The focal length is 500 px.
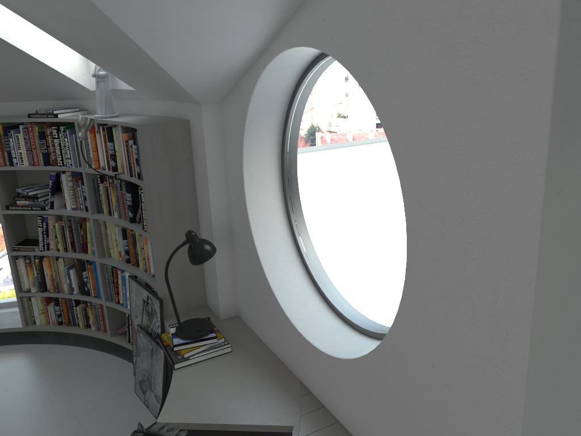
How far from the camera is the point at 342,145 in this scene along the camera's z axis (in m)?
20.5

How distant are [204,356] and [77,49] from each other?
2.08 m

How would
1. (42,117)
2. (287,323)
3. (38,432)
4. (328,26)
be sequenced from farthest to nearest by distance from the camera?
1. (42,117)
2. (38,432)
3. (287,323)
4. (328,26)

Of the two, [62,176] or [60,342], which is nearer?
[62,176]

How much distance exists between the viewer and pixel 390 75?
1718mm

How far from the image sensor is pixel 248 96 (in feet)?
9.11

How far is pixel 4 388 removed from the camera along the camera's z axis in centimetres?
401

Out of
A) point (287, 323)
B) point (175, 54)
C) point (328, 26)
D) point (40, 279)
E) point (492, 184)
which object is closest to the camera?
point (492, 184)

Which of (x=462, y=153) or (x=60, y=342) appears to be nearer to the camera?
(x=462, y=153)

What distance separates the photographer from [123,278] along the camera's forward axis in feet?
13.3

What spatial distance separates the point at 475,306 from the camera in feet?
5.08

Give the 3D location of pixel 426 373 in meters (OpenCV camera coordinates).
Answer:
(0.49, 0.61, 1.81)

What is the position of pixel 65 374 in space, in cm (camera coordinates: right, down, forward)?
(-185, 142, 414)

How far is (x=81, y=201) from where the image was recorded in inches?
163

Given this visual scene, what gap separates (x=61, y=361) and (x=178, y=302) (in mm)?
1520

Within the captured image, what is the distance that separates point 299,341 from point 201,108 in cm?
151

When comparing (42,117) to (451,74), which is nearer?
(451,74)

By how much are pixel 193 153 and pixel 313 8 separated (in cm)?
162

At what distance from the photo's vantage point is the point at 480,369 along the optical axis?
157 cm

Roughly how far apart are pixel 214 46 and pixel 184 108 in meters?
1.13

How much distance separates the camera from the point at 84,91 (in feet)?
13.3

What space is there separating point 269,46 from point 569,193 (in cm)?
159

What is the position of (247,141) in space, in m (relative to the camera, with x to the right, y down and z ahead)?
(-0.25, -0.36, 2.96)
